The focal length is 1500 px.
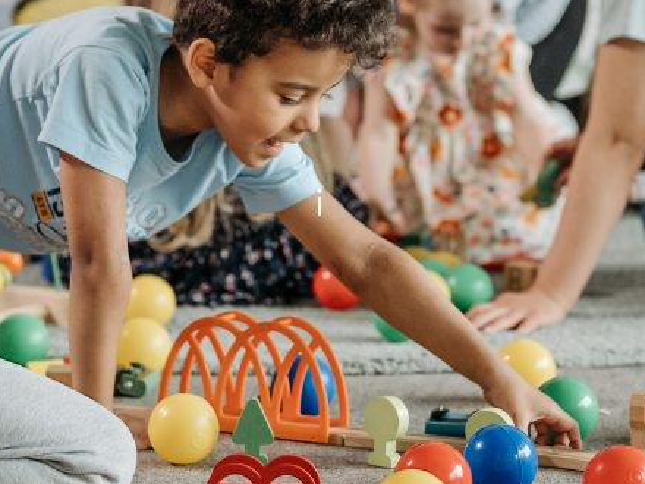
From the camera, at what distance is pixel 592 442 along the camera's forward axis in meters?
1.57

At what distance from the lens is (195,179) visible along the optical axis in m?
1.62

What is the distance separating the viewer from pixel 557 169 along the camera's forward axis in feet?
8.68

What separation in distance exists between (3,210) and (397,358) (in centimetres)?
58

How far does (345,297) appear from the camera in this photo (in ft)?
7.89

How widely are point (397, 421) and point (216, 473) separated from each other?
0.76 feet

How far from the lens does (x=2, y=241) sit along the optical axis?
1.74 meters

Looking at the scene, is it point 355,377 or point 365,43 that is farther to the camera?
point 355,377

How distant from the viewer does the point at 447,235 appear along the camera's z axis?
2849 mm

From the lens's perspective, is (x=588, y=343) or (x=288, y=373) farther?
(x=588, y=343)

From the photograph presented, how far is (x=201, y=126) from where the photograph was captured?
154 cm

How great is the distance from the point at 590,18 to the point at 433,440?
90.2 inches

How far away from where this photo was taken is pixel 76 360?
1.45 m

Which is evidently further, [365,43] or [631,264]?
[631,264]

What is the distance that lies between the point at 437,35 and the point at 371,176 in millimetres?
313

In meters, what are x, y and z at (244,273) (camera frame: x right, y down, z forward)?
(-0.13, 0.05, 2.45)

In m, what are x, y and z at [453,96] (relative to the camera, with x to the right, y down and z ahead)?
(0.26, -0.28, 2.91)

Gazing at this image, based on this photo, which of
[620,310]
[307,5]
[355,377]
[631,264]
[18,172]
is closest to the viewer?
[307,5]

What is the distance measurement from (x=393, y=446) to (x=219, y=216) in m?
1.00

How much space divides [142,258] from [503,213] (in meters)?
0.75

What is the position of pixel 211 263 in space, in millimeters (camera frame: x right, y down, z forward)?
(-180, 35, 2439)

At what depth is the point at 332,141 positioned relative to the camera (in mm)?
2980

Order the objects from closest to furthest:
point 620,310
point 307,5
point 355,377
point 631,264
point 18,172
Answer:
point 307,5 → point 18,172 → point 355,377 → point 620,310 → point 631,264
